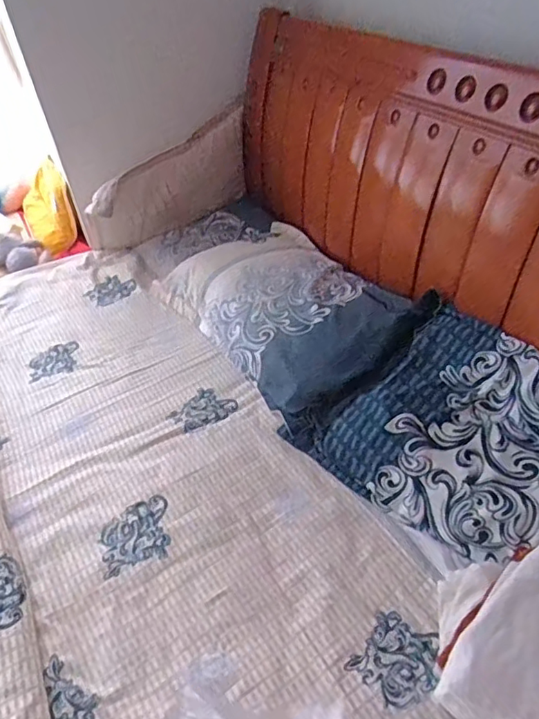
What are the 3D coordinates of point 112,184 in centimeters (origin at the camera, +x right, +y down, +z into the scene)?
(-44.4, -49.5, 153.9)

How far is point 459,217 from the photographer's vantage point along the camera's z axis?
4.062ft

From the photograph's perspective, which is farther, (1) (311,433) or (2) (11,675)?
(1) (311,433)

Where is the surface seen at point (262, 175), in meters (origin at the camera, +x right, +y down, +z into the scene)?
(-0.022, -0.605, 1.789)

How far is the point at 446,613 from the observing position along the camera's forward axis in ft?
2.81

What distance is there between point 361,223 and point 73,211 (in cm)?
100.1

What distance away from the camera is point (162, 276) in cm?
169.6

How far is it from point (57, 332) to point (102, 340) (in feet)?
0.48

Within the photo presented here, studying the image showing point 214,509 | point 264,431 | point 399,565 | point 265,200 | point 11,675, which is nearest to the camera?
point 11,675

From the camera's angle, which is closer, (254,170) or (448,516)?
(448,516)

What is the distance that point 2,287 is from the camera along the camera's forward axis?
170.3 cm

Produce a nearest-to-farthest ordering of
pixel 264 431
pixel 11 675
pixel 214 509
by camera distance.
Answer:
pixel 11 675
pixel 214 509
pixel 264 431

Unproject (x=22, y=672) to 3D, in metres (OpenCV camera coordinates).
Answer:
(-0.363, 0.460, 0.798)

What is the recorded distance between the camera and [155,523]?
39.25 inches

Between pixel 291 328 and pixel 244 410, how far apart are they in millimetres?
221

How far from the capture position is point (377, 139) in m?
1.36

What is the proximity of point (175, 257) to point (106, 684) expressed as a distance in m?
1.25

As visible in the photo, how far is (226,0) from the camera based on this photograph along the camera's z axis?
1.61 meters

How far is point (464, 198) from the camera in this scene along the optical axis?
1193 mm

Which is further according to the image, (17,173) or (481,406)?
(17,173)

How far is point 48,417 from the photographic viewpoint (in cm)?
127.9

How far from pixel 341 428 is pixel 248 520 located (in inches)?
10.07

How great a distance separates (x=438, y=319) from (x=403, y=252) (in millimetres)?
251
